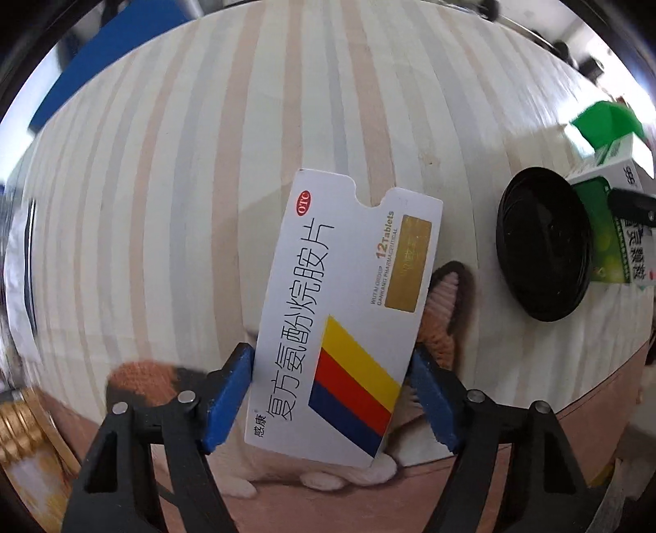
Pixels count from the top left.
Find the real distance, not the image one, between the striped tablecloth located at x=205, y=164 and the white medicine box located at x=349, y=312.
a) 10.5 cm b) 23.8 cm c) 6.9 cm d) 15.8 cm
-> a) 10.5 cm
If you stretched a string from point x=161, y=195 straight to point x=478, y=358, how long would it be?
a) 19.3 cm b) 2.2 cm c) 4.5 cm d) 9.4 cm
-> a) 19.3 cm
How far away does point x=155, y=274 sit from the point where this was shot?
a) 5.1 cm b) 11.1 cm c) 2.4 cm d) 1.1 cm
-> b) 11.1 cm
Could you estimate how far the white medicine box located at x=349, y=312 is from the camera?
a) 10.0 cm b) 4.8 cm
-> a) 10.0 cm
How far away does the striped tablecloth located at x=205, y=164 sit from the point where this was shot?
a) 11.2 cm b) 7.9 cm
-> a) 11.2 cm
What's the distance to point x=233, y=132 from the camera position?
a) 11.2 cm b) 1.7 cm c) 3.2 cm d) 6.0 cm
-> a) 11.2 cm
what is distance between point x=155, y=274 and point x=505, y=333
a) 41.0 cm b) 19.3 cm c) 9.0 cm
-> b) 19.3 cm
